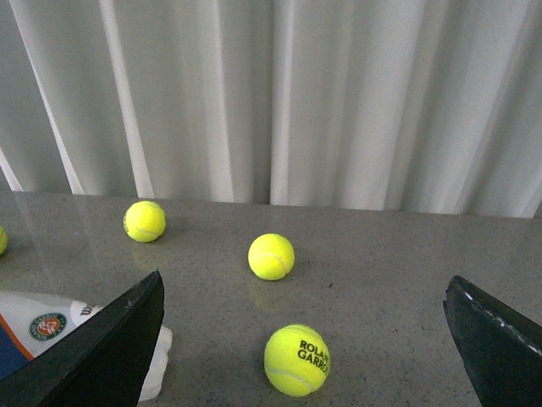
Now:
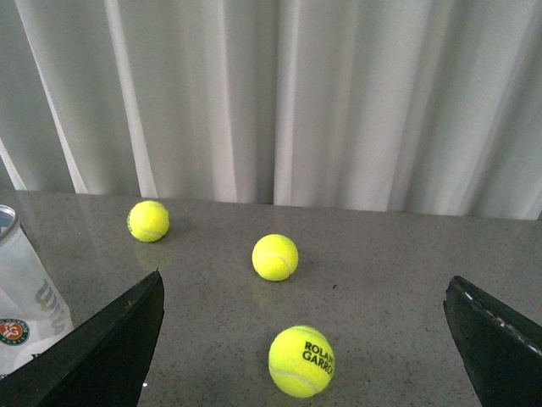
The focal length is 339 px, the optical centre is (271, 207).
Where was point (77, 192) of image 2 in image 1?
[73, 192]
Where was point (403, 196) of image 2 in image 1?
[400, 195]
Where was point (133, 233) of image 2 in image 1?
[129, 233]
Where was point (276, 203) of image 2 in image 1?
[273, 203]
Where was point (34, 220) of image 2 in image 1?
[30, 221]
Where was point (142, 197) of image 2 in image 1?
[139, 198]
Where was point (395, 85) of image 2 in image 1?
[390, 84]
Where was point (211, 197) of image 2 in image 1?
[208, 197]
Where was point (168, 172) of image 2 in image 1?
[165, 172]
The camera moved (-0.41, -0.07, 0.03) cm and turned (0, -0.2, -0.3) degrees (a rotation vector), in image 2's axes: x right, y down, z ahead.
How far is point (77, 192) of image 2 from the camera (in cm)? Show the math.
In image 1: (73, 192)
Lens distortion: small
Without the rotation = (73, 192) rotated by (0, 0.2, 0.3) degrees = (75, 191)
Parallax in x = 75 - 77 = -2 px, too small to triangulate
Estimated depth ≈ 72.1 cm
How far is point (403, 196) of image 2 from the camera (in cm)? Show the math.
In image 1: (400, 195)
Lens distortion: small
Without the rotation = (400, 195) rotated by (0, 0.2, 0.3) degrees = (401, 196)
Parallax in x = 401 - 403 = -2 px, too small to triangulate
Estimated depth ≈ 71.0 cm
